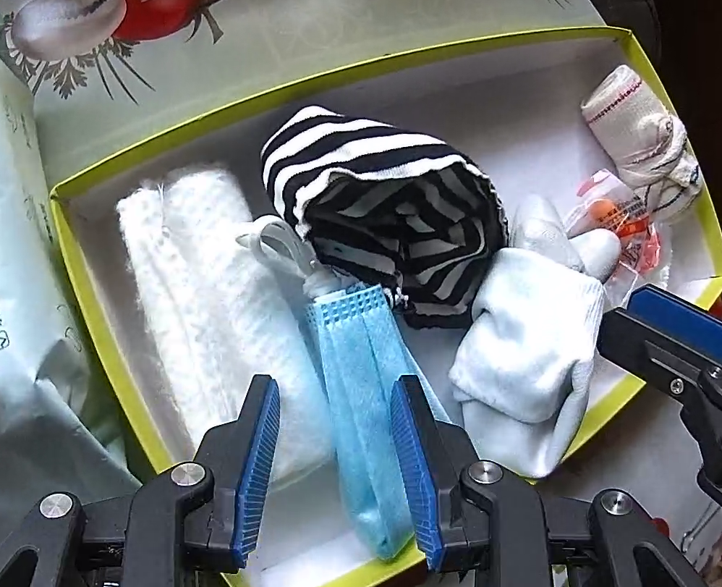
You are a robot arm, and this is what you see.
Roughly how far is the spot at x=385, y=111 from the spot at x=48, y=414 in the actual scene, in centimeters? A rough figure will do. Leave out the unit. 15
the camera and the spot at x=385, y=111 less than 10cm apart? no
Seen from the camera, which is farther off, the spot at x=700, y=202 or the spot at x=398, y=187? spot at x=700, y=202
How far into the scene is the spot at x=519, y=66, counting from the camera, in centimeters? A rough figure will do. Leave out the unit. 18
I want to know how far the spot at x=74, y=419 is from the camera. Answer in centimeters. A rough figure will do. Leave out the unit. 9
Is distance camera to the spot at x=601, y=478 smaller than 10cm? no
